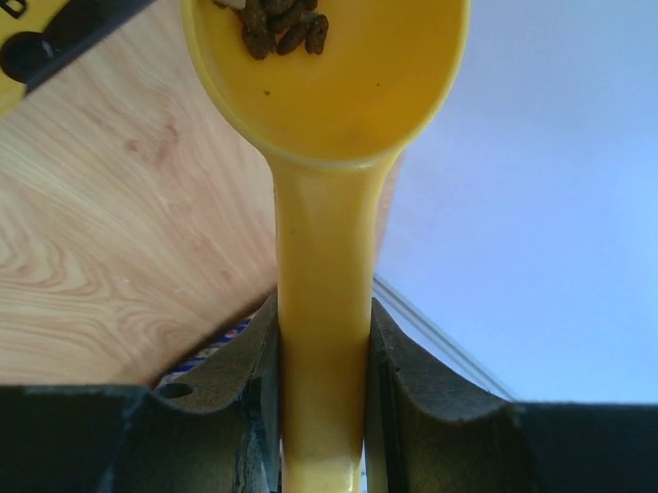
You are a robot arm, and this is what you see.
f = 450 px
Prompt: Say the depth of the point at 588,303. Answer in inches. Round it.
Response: 20 inches

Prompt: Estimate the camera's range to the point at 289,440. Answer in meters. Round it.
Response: 0.11 meters

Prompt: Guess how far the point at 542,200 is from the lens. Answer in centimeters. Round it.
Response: 43 centimeters

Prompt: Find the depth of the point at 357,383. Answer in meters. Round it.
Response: 0.11 meters

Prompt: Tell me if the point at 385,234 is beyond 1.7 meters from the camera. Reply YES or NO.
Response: NO

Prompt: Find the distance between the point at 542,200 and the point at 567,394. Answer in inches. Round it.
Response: 18 inches

